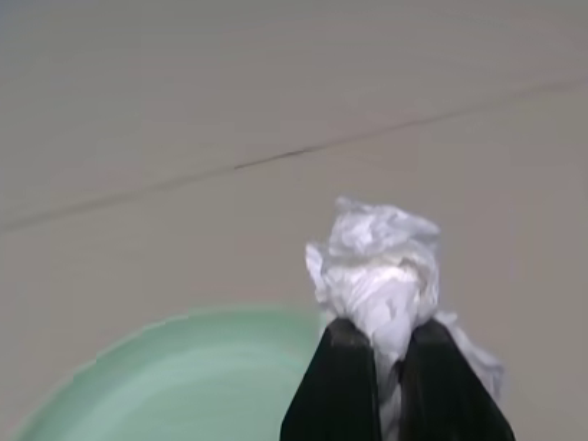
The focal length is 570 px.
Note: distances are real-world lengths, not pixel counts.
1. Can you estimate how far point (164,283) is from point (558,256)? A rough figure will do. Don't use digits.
Twenty-four centimetres.
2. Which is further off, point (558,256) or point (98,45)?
Point (98,45).
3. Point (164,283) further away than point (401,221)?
Yes.
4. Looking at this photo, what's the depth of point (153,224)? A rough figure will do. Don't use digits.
Forty centimetres.
